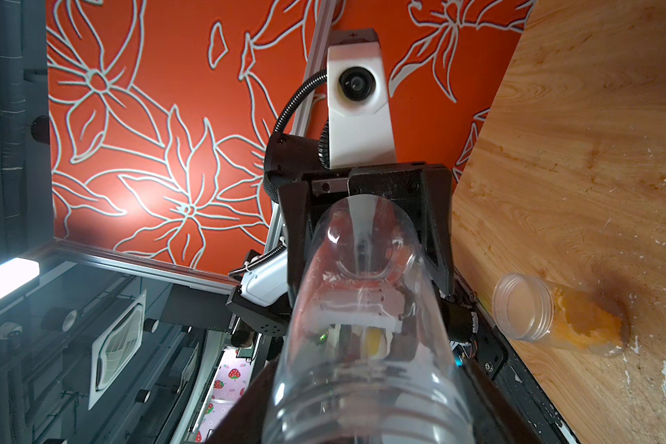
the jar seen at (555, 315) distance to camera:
0.287 meters.
